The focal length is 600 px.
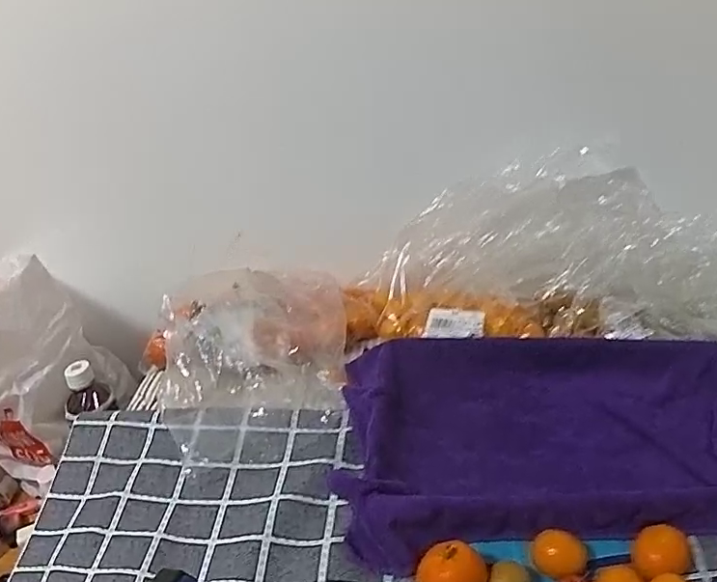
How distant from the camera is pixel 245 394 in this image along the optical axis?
0.508 meters

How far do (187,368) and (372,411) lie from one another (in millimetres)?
176

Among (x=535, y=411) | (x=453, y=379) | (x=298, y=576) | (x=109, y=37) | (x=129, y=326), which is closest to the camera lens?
(x=298, y=576)

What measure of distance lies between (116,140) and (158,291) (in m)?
0.196

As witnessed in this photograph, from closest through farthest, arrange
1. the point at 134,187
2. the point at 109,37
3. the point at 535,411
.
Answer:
the point at 535,411 < the point at 109,37 < the point at 134,187

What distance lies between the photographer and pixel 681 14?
0.534m

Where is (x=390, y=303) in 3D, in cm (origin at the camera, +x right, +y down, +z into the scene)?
(3.3, 1.3, 61.7)

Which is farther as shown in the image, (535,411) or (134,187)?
(134,187)

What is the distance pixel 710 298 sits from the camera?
0.576m

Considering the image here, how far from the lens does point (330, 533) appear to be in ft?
1.249

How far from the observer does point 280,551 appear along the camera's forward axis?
369mm

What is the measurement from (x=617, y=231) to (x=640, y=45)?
21.3 cm

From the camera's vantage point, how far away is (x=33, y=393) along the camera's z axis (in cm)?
57.2

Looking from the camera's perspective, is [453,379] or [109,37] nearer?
[453,379]

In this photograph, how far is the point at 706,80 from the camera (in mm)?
559

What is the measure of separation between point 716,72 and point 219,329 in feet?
1.954

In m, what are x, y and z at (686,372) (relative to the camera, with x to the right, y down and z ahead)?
(0.304, 0.067, 0.489)

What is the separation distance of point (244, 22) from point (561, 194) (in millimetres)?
389

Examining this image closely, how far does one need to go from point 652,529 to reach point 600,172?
0.420 m

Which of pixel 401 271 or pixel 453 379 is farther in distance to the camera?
pixel 401 271

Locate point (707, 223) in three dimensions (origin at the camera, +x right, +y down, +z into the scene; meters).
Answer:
(0.377, -0.090, 0.572)

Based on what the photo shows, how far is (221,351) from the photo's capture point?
1.734 feet

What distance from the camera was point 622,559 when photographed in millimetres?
329
